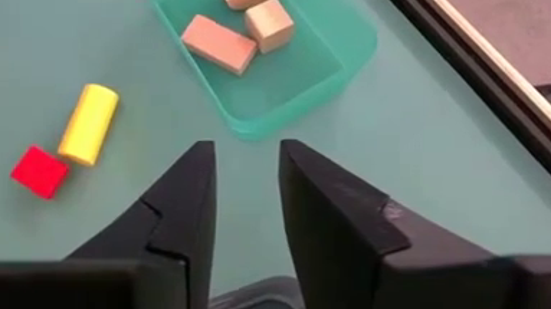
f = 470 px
the yellow block near (x=89, y=124) length estimate (inches) ... 2.5
the yellow block near (x=89, y=124) breadth (inches) ... 1.2
